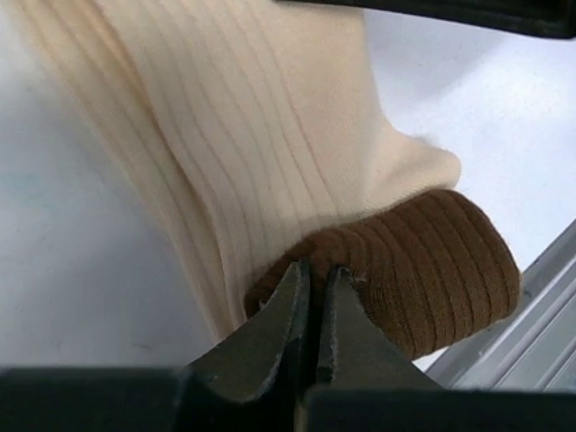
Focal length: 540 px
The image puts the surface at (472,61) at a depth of 20.2 centimetres.
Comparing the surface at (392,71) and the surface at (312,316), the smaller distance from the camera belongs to the surface at (312,316).
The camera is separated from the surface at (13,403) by 3.5 centimetres.
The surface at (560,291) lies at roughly 25.1 centimetres from the camera.
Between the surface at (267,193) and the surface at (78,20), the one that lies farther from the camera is the surface at (267,193).
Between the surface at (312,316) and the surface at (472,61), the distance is 13.9 centimetres.
